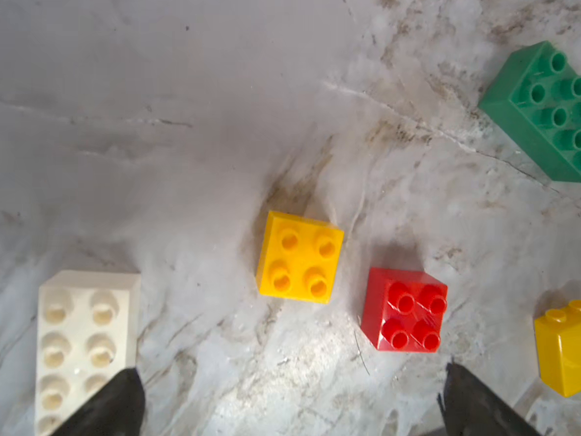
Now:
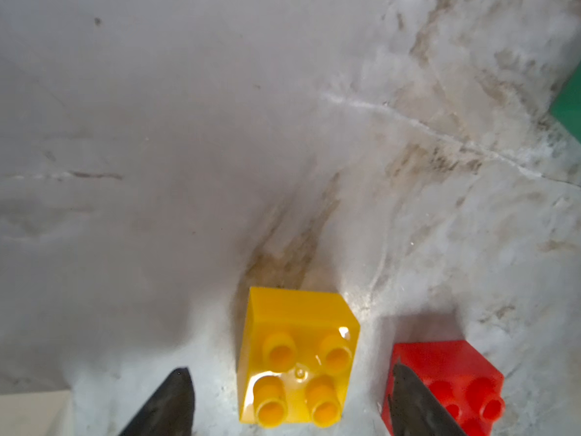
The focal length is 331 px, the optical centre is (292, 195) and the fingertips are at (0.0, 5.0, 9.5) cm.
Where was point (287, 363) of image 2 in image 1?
[292, 253]
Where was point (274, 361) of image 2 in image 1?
[284, 248]
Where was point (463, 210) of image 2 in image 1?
[419, 170]
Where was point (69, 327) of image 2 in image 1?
[145, 227]
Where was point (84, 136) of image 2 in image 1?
[171, 97]
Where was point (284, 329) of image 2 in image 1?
[292, 226]
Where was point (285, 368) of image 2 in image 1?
[292, 253]
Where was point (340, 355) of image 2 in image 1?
[330, 248]
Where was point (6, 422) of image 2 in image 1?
[101, 284]
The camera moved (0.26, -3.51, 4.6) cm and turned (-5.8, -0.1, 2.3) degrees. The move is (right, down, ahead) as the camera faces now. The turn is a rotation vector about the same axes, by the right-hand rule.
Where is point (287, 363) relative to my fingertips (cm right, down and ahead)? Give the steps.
Match in image 1: (292, 253)
Lens distortion: small
With the camera's turn undone = (292, 253) rotated by (5.8, 0.1, -2.3) degrees = (294, 219)
Parallax in y = 219 - 363 = -144 px
Pixels from centre = 219 - 195 = 24 px
Depth = (focal length · move down - pixels from centre · move ahead) / parallax = (331 · (-3.51) - 24 · 4.6) / (-144) = (-1161.81 - 110.4) / (-144) = -1272.21 / (-144) = 8.8 cm
Right of the camera ≈ -0.1 cm
Down from the camera ≈ 4.2 cm
Offset = (right, down, depth) - fingertips = (-0.1, 4.2, 8.8) - (0.0, 5.0, 9.5) = (-0.1, -0.8, -0.7) cm
If I closed now, would that point be between the fingertips? maybe
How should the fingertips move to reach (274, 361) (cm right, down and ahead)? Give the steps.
Match in image 1: (284, 248)
Lens distortion: small
With the camera's turn undone = (284, 248) rotated by (5.8, 0.1, -2.3) degrees = (286, 214)
Parallax in y = 214 - 361 = -147 px
Pixels from centre = 214 - 195 = 19 px
Depth = (focal length · move down - pixels from centre · move ahead) / parallax = (331 · (-3.51) - 19 · 4.6) / (-147) = (-1161.81 - 87.4) / (-147) = -1249.21 / (-147) = 8.5 cm
Right of the camera ≈ -0.5 cm
Down from the camera ≈ 4.0 cm
Offset = (right, down, depth) - fingertips = (-0.5, 4.0, 8.5) - (0.0, 5.0, 9.5) = (-0.5, -1.0, -1.0) cm
If I closed now, would that point be between the fingertips? maybe
